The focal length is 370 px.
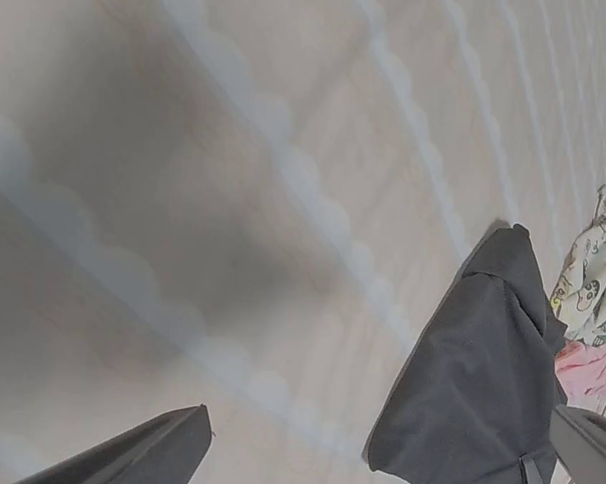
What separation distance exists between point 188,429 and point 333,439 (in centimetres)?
13.8

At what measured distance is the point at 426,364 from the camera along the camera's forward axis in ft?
0.727

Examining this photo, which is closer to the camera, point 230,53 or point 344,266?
point 230,53

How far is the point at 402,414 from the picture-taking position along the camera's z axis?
0.214 meters

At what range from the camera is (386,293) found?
200 mm

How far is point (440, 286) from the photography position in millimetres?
231

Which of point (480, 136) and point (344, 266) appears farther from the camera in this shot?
point (480, 136)

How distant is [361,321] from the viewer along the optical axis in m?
0.192

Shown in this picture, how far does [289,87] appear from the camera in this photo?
0.469 ft

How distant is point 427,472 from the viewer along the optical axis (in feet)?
0.809

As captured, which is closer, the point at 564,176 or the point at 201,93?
the point at 201,93

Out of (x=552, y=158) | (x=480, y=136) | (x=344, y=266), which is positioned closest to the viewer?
(x=344, y=266)

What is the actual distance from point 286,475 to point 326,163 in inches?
6.30

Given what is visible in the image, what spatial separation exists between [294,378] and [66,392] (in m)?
0.097

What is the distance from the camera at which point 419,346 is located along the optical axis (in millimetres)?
227

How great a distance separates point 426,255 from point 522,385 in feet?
0.599

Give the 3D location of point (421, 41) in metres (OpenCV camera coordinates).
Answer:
(0.061, -0.111, 0.180)

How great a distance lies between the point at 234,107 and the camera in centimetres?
13.2

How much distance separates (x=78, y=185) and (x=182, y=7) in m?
0.067

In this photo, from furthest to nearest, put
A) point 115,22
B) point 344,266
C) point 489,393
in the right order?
1. point 489,393
2. point 344,266
3. point 115,22

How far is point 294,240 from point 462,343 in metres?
0.147

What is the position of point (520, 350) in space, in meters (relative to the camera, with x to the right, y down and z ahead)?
(0.179, 0.093, 0.269)

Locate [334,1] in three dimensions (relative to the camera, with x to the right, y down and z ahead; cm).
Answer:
(1.0, -10.6, 14.6)
